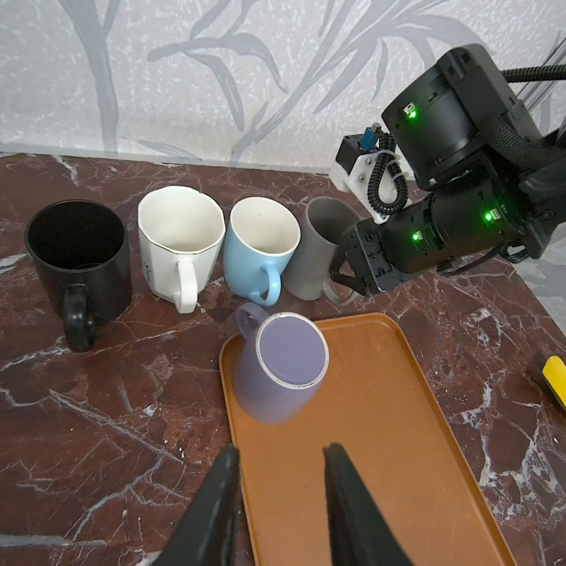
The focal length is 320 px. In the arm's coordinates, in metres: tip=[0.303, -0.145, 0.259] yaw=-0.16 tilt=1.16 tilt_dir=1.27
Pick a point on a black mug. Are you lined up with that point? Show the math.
Black mug: pixel (78, 250)
Going straight down, the gripper lands at: (194, 523)
Gap right in the picture ≈ -0.165 m
Gap up in the picture ≈ 0.225 m
Picture right, in the arm's axes = (cos(yaw), sin(yaw)) = (cos(-0.16), sin(-0.16)) = (0.987, -0.159)
Picture up, in the arm's axes = (-sin(yaw), cos(yaw)) = (0.159, 0.987)
Move = gap right × picture right + gap up × picture up = -0.165 × (0.987, -0.159) + 0.225 × (0.159, 0.987) = (-0.127, 0.248) m
Target = tip + move = (0.303, -0.145) + (-0.127, 0.248) = (0.176, 0.103) m
Distance to move = √((-0.127)² + 0.248²) = 0.279 m
Lined up (within 0.02 m)? 0.279 ≥ 0.02, so no
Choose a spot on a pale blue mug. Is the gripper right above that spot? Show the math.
Pale blue mug: pixel (263, 227)
Going straight down, the gripper lands at: (194, 523)
Gap right in the picture ≈ 0.033 m
Gap up in the picture ≈ 0.281 m
Picture right, in the arm's axes = (cos(yaw), sin(yaw)) = (cos(-0.16), sin(-0.16)) = (0.987, -0.159)
Picture up, in the arm's axes = (-sin(yaw), cos(yaw)) = (0.159, 0.987)
Move = gap right × picture right + gap up × picture up = 0.033 × (0.987, -0.159) + 0.281 × (0.159, 0.987) = (0.077, 0.272) m
Target = tip + move = (0.303, -0.145) + (0.077, 0.272) = (0.380, 0.127) m
Distance to move = √(0.077² + 0.272²) = 0.283 m
Lined up (within 0.02 m)? 0.283 ≥ 0.02, so no
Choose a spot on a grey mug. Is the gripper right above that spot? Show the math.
Grey mug: pixel (329, 215)
Going straight down, the gripper lands at: (194, 523)
Gap right in the picture ≈ 0.116 m
Gap up in the picture ≈ 0.307 m
Picture right, in the arm's axes = (cos(yaw), sin(yaw)) = (cos(-0.16), sin(-0.16)) = (0.987, -0.159)
Picture up, in the arm's axes = (-sin(yaw), cos(yaw)) = (0.159, 0.987)
Move = gap right × picture right + gap up × picture up = 0.116 × (0.987, -0.159) + 0.307 × (0.159, 0.987) = (0.163, 0.285) m
Target = tip + move = (0.303, -0.145) + (0.163, 0.285) = (0.466, 0.140) m
Distance to move = √(0.163² + 0.285²) = 0.328 m
Lined up (within 0.02 m)? 0.328 ≥ 0.02, so no
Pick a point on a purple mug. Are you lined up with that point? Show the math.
Purple mug: pixel (282, 364)
Going straight down, the gripper lands at: (194, 523)
Gap right in the picture ≈ 0.054 m
Gap up in the picture ≈ 0.108 m
Picture right, in the arm's axes = (cos(yaw), sin(yaw)) = (cos(-0.16), sin(-0.16)) = (0.987, -0.159)
Picture up, in the arm's axes = (-sin(yaw), cos(yaw)) = (0.159, 0.987)
Move = gap right × picture right + gap up × picture up = 0.054 × (0.987, -0.159) + 0.108 × (0.159, 0.987) = (0.070, 0.098) m
Target = tip + move = (0.303, -0.145) + (0.070, 0.098) = (0.373, -0.047) m
Distance to move = √(0.070² + 0.098²) = 0.120 m
Lined up (within 0.02 m)? 0.120 ≥ 0.02, so no
